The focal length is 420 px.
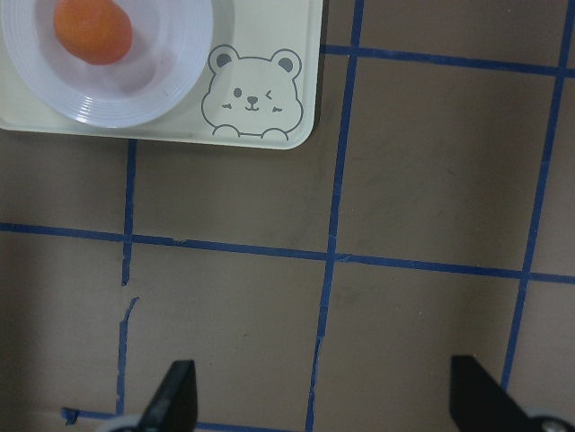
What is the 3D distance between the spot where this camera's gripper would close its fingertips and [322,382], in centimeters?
40.0

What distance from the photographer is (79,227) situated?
0.496m

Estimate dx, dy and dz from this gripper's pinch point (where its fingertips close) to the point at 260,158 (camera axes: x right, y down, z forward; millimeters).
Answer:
(-46, -124, 326)

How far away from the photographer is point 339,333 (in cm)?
51.9

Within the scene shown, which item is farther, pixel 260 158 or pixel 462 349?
pixel 462 349

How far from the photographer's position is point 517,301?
1.674 feet

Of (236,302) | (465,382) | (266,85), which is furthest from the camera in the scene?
(236,302)

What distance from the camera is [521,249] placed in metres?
0.500

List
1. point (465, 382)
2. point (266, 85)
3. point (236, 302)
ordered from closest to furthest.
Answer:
point (465, 382), point (266, 85), point (236, 302)

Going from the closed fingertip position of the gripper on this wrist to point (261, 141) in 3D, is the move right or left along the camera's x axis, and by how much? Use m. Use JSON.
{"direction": "left", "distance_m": 0.043}

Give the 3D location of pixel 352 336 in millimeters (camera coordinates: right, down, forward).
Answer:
(78, 149, 519)

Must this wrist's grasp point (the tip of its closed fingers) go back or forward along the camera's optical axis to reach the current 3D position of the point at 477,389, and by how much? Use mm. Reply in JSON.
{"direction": "back", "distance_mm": 36}

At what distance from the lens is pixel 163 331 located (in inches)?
20.23

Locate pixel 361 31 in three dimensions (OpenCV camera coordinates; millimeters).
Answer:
(80, -205, 465)

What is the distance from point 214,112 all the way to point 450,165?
0.280 meters

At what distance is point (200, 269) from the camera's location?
1.653ft

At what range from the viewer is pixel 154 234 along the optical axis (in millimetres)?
497

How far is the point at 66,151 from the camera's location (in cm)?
48.6

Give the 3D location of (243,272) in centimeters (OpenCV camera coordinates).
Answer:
(-5.6, 6.8, 50.6)

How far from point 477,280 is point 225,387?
34.0 centimetres

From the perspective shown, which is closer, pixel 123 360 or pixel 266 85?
pixel 266 85

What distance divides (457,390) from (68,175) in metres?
0.482

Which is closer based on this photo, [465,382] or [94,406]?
[465,382]

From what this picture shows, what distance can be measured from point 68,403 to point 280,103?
460 millimetres

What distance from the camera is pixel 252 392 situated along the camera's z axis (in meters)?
0.530

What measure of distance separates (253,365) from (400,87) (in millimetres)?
377

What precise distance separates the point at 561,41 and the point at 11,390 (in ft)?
2.569
